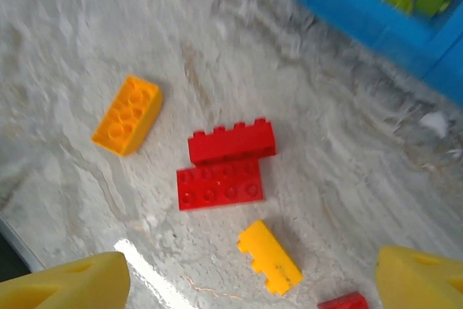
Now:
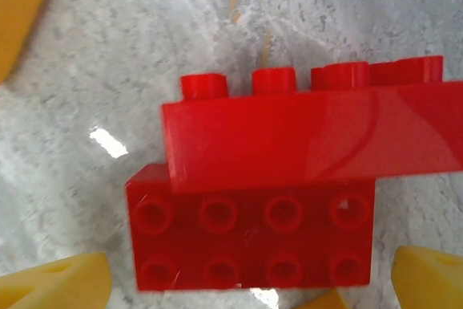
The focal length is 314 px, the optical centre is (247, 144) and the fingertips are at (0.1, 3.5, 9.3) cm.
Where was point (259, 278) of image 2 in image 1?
[222, 197]
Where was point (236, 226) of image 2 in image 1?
[212, 178]
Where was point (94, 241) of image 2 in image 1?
[161, 208]
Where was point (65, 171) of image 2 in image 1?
[153, 180]
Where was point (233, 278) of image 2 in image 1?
[213, 198]
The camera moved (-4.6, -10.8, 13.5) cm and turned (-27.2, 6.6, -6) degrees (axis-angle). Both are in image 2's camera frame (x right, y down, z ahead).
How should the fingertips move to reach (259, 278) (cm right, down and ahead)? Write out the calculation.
In image 1: (222, 197)
Lens distortion: small
Corrected for the turn = (222, 197) rotated by (27.2, -6.6, 6) degrees = (185, 39)
Shift in y = 39 - 278 = -239 px
Pixels from centre = 39 - 144 = -105 px
Depth = (focal length × move down - pixels from centre × move ahead) / shift = (314 × (-10.8) - (-105) × 13.5) / (-239) = (-3391.2 - (-1417.5)) / (-239) = -1973.7 / (-239) = 8.3 cm
Right of the camera = (x - centre x) × depth / focal length = (259 - 247) × 8.3 / 314 = 0.3 cm
Down from the camera = (y - centre y) × depth / focal length = (278 - 144) × 8.3 / 314 = 3.5 cm
From the fingertips = (right, down, depth) - fingertips = (0.3, 3.5, 8.3) - (0.1, 3.5, 9.3) = (0.2, 0.0, -1.0) cm
Between the fingers? yes
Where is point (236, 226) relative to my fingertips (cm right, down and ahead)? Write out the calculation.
In image 1: (212, 178)
Lens distortion: small
Corrected for the turn = (212, 178) rotated by (27.2, -6.6, 6) degrees = (175, 16)
Shift in y = 16 - 226 = -210 px
Pixels from centre = 16 - 144 = -128 px
Depth = (focal length × move down - pixels from centre × move ahead) / shift = (314 × (-10.8) - (-128) × 13.5) / (-210) = (-3391.2 - (-1728)) / (-210) = -1663.2 / (-210) = 7.9 cm
Right of the camera = (x - centre x) × depth / focal length = (236 - 247) × 7.9 / 314 = -0.3 cm
Down from the camera = (y - centre y) × depth / focal length = (226 - 144) × 7.9 / 314 = 2.1 cm
From the fingertips = (right, down, depth) - fingertips = (-0.3, 2.1, 7.9) - (0.1, 3.5, 9.3) = (-0.4, -1.4, -1.4) cm
Between the fingers? no
